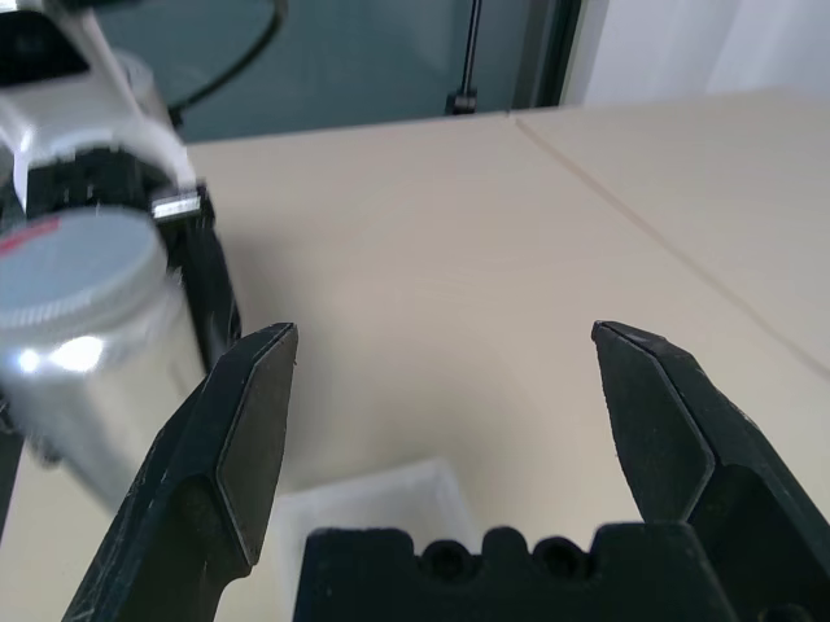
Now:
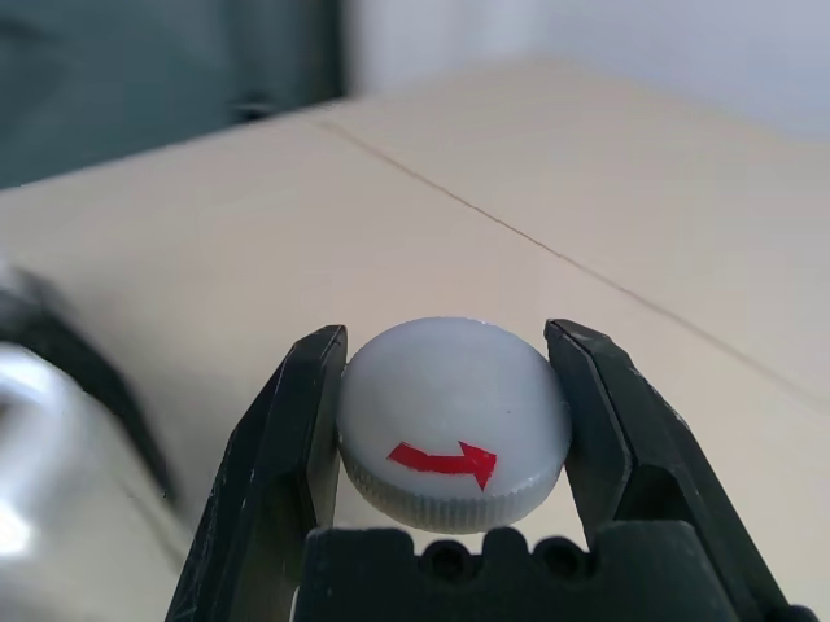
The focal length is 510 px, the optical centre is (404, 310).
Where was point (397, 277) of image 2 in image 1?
[547, 280]
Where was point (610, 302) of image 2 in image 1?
[781, 362]
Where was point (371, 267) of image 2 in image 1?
[524, 265]
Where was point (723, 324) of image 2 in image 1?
out of view
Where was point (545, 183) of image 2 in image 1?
[743, 222]
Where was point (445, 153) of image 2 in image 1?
[636, 172]
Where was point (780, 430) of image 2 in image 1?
out of view
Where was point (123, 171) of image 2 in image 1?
[332, 139]
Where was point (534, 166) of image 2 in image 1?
[736, 202]
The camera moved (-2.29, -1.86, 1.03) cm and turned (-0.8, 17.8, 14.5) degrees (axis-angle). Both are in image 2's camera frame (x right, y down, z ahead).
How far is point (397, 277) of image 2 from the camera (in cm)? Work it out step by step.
Match in image 1: (547, 280)
Lens distortion: small
With the camera's turn undone = (547, 280) rotated by (0.8, -17.8, -14.5) degrees = (374, 260)
Shift in x = 374 - 397 = -23 px
Pixels from centre = 374 - 404 = -30 px
Depth = (focal length * move right - pixels from centre * move ahead) / shift = (510 * (-2.29) - (-30) * 1.03) / (-23) = (-1167.9 - (-30.9)) / (-23) = -1137 / (-23) = 49.4 cm
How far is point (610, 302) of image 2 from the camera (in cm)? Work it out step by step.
Match in image 1: (781, 362)
Lens distortion: too large to triangulate
Depth ~ 48.2 cm
